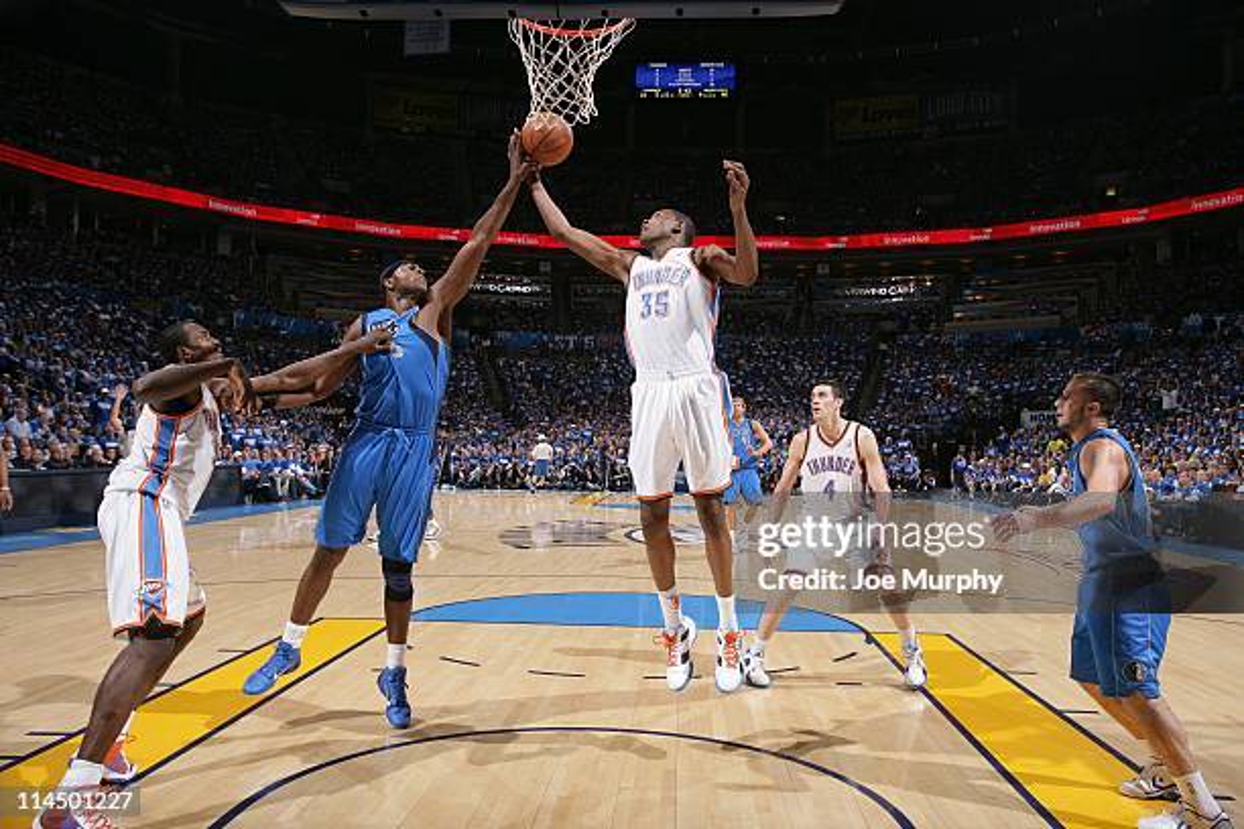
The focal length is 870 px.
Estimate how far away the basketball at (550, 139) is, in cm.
433.2
